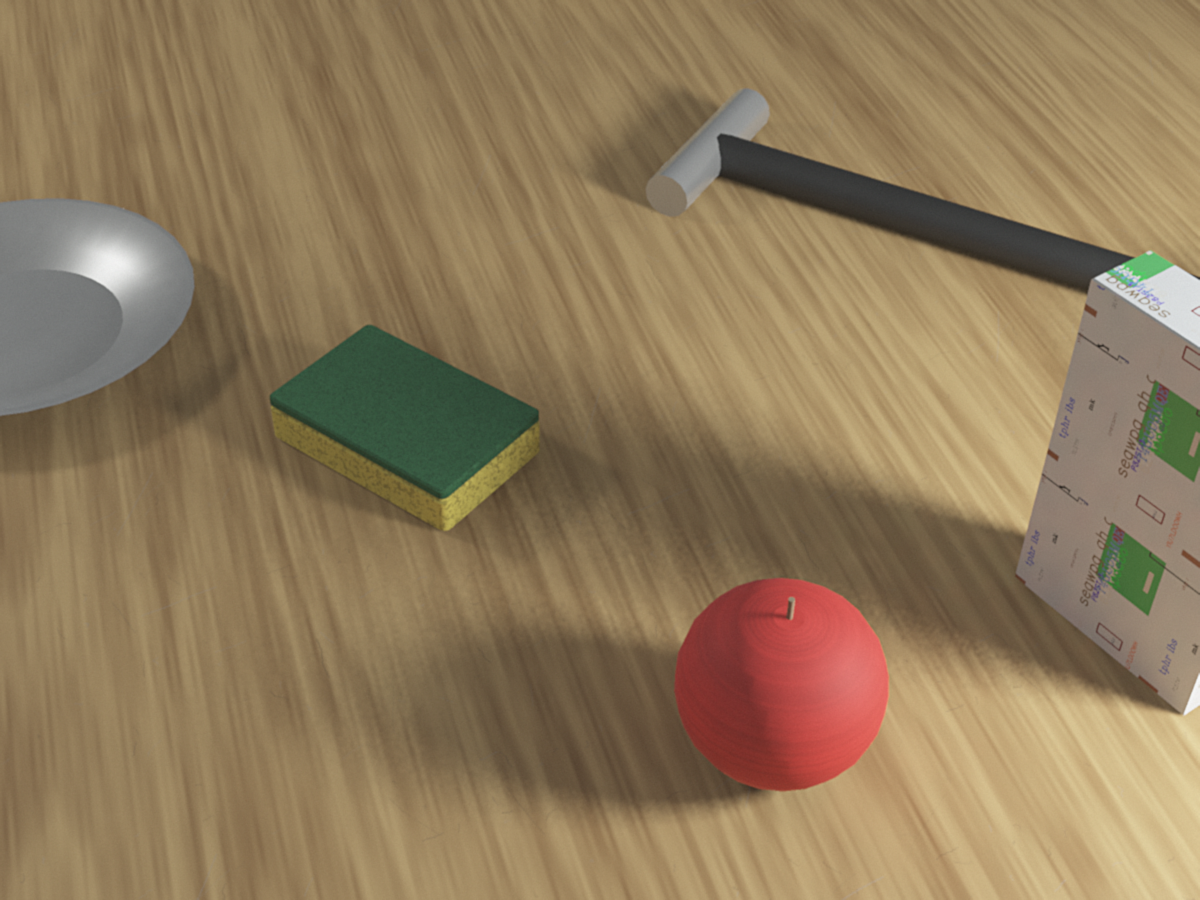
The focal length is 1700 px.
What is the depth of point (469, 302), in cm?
91.7
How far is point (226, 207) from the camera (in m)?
0.980
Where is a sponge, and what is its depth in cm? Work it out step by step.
Position in the image: (406, 425)
Edge pixels: (308, 367), (506, 479)
Apparent size = sqrt((506 - 308)^2 + (479 - 367)^2) = 227 px
True size: about 11.5 cm
Depth = focal length * true size / apparent size = 1700 * 11.5 / 227 = 86.1 cm
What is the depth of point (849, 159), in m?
1.025
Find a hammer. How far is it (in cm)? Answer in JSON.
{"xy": [863, 198], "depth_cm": 95.9}
